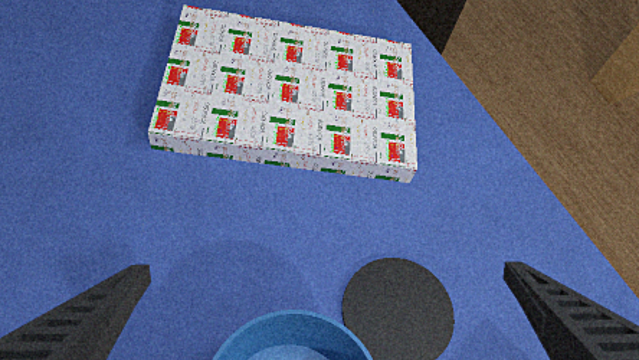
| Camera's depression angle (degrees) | 56 |
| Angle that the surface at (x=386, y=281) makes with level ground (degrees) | 0 |
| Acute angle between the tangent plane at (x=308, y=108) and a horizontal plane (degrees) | 0 |
